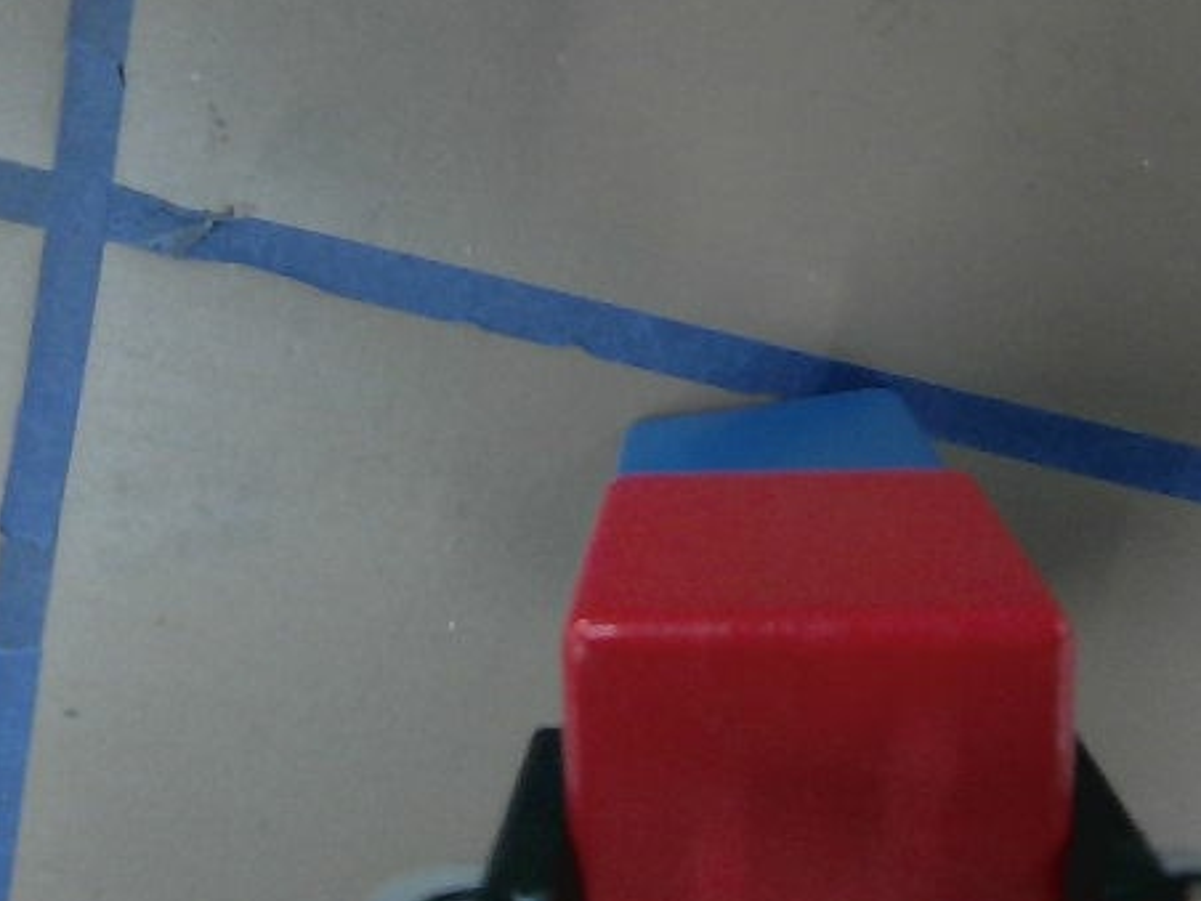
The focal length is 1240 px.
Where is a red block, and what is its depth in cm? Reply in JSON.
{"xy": [822, 663], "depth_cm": 12.1}
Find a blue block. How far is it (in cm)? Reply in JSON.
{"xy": [864, 426], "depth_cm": 19.5}
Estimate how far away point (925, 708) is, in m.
0.121
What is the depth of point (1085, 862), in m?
0.123
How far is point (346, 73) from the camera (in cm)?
20.3
